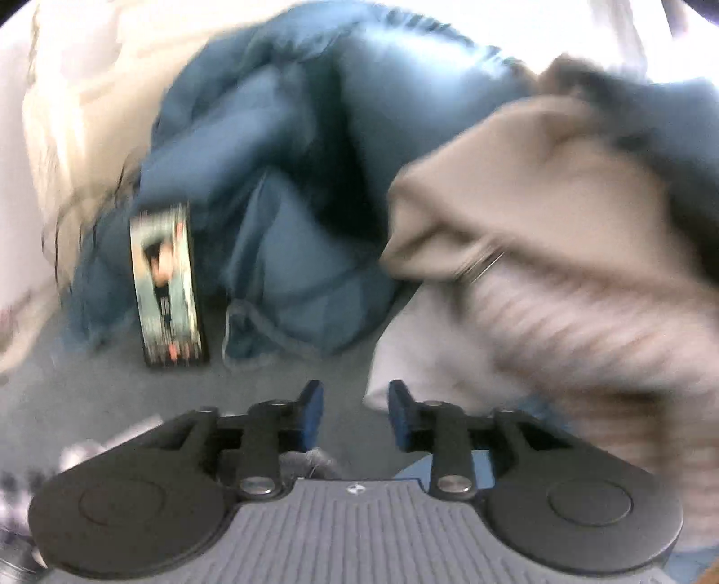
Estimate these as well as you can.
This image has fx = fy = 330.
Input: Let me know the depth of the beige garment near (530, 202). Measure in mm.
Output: About 173 mm.
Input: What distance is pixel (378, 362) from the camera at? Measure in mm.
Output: About 232 mm.
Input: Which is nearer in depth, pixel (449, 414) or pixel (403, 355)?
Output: Pixel (449, 414).
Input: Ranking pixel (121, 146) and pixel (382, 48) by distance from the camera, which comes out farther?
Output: Pixel (121, 146).
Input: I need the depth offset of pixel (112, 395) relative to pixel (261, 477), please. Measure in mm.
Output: About 176 mm.
